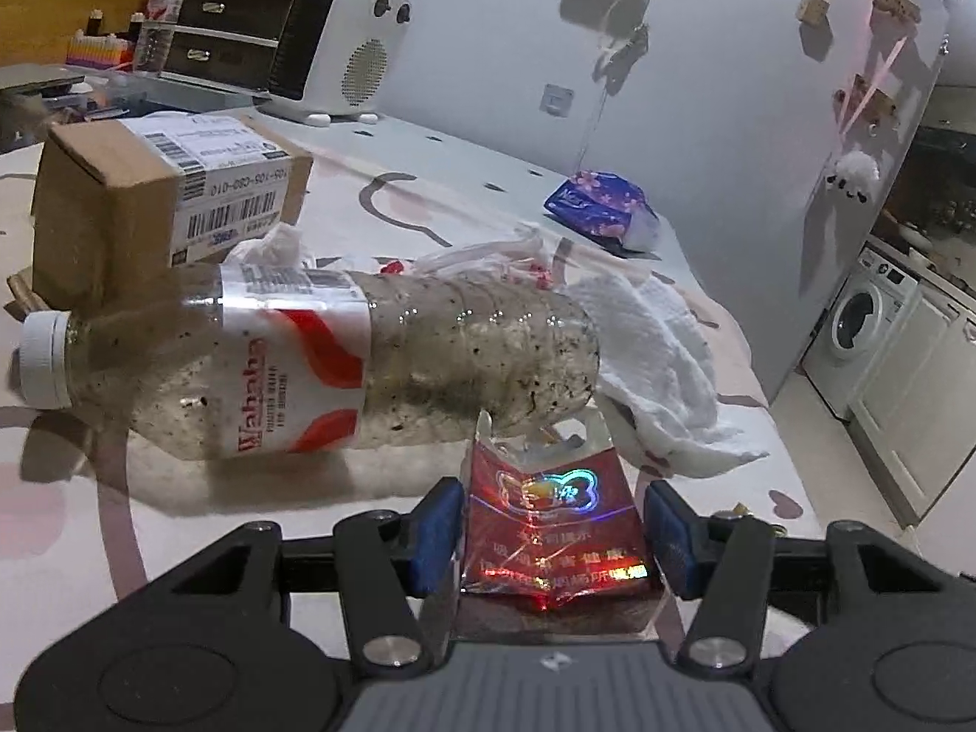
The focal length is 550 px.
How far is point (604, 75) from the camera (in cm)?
92.6
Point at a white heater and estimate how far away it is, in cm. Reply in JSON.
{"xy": [342, 46], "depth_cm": 65.8}
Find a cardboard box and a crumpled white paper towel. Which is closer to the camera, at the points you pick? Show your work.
Cardboard box: pixel (165, 201), depth ≈ 16.0 cm
Crumpled white paper towel: pixel (667, 356), depth ≈ 27.9 cm
Comparison: 16.0 < 27.9
Closer: cardboard box
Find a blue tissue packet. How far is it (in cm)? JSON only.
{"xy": [604, 209], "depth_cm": 61.9}
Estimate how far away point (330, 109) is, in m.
0.72
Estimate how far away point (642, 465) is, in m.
0.27
